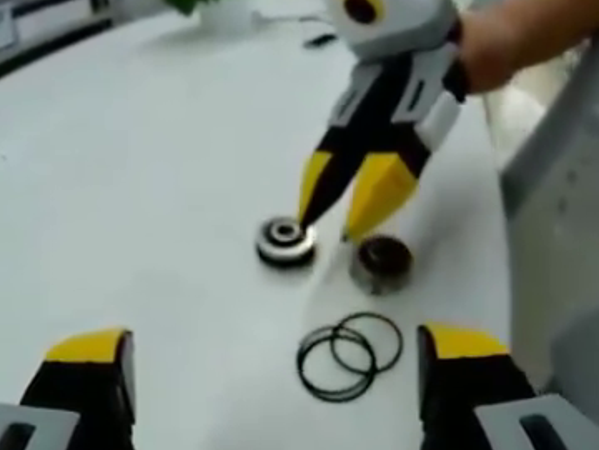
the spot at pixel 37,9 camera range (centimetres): 167
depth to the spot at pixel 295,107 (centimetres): 44
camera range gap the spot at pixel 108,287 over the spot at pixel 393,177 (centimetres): 5
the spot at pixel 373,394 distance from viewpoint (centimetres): 18
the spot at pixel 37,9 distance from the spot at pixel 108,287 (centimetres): 275
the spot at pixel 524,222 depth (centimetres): 30
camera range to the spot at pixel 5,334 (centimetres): 18
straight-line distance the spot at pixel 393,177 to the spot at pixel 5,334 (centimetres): 28
